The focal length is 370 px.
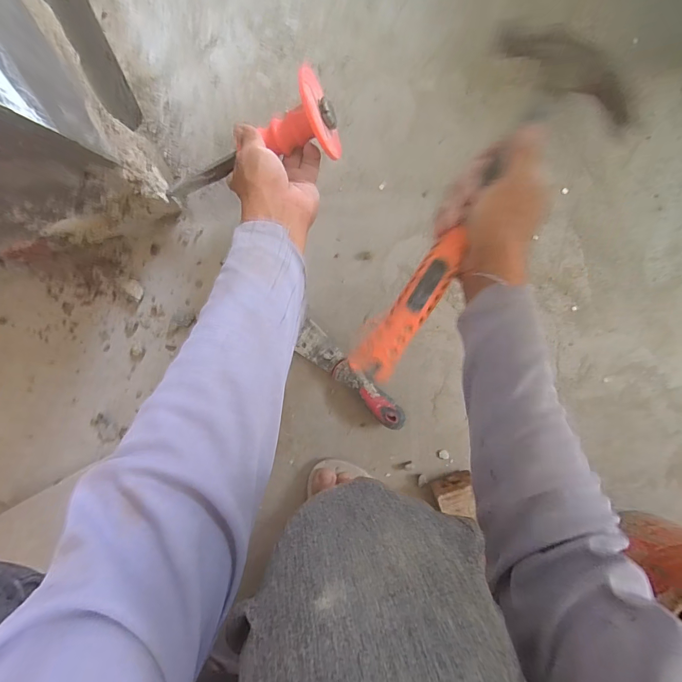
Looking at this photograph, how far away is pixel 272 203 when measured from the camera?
0.973 feet

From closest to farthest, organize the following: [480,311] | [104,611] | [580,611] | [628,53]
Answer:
1. [104,611]
2. [580,611]
3. [480,311]
4. [628,53]

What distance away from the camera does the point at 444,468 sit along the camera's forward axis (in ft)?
1.648

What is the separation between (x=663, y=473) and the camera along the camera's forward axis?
0.499m

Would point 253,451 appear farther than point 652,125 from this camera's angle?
No

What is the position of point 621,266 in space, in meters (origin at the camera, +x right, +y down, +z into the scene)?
(0.348, -0.093, 0.456)

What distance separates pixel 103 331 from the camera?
465 mm

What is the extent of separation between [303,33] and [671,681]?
1.970 ft

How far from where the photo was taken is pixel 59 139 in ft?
0.741

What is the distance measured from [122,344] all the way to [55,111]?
300 millimetres

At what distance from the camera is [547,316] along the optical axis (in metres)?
0.470

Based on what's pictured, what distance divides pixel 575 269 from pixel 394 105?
29.7 centimetres

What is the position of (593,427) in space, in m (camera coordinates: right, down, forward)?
(0.337, 0.115, 0.489)

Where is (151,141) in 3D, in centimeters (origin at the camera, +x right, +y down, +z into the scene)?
(-21.9, -23.0, 42.5)

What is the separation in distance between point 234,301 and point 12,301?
15.30 inches

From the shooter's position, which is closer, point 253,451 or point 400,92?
point 253,451

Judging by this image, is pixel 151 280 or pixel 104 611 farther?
pixel 151 280

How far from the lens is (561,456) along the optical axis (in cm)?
27.3

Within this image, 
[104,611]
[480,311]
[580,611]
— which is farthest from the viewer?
[480,311]

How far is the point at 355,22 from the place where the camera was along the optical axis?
411mm

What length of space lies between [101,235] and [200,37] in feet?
0.822

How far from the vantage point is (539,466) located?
0.272 metres

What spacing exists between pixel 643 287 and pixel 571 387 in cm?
15.0
